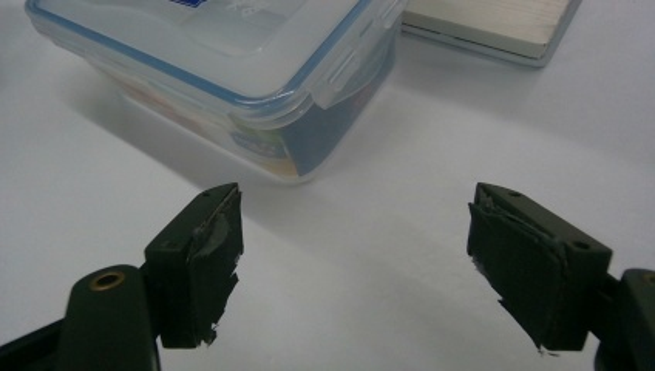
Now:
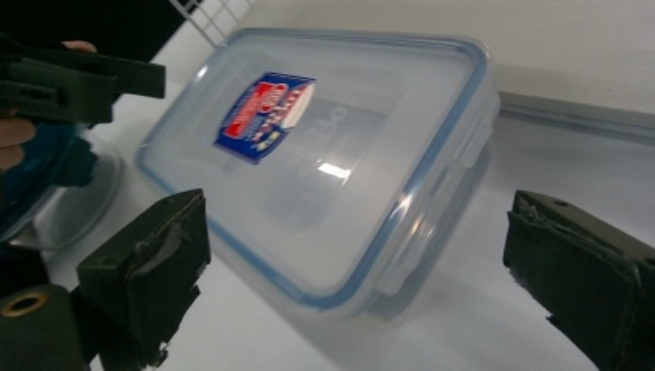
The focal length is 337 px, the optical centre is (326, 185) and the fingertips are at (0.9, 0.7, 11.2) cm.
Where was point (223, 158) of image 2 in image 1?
[154, 3]
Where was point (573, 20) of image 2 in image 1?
out of view
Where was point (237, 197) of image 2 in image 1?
[171, 32]
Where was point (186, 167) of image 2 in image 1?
[104, 12]
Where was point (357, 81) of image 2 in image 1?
out of view
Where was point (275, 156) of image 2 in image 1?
[216, 1]
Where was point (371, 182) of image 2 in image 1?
[317, 9]
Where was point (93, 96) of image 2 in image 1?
out of view
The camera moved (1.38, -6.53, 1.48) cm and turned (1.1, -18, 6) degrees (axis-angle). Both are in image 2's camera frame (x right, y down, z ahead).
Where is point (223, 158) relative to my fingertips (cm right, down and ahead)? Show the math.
In image 1: (154, 3)
Lens distortion: small
Corrected for the turn = (154, 3) rotated by (-1.1, 18, -6) degrees = (258, 41)
Parallax in y = 41 - 158 = -117 px
Pixels from centre = 41 - 185 = -144 px
Depth = (focal length * move down - pixels from centre * move ahead) / parallax = (337 * (-6.53) - (-144) * 1.48) / (-117) = (-2200.61 - (-213.12)) / (-117) = -1987.49 / (-117) = 17.0 cm
Right of the camera = (x - centre x) * depth / focal length = (223 - 326) * 17.0 / 337 = -5.2 cm
Down from the camera = (y - centre y) * depth / focal length = (158 - 185) * 17.0 / 337 = -1.4 cm
From the fingertips = (right, down, depth) - fingertips = (-5.2, -1.4, 17.0) - (0.9, 0.7, 11.2) = (-6.1, -2.1, 5.8) cm
Between the fingers? no
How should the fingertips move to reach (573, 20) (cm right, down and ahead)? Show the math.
In image 1: out of view, so can't triangulate
Estimated depth ~ 17.9 cm
Right of the camera ~ 13.3 cm
Down from the camera ~ -8.8 cm
From the fingertips = (right, down, depth) - fingertips = (13.3, -8.8, 17.9) - (0.9, 0.7, 11.2) = (12.4, -9.5, 6.7) cm
Between the fingers? no
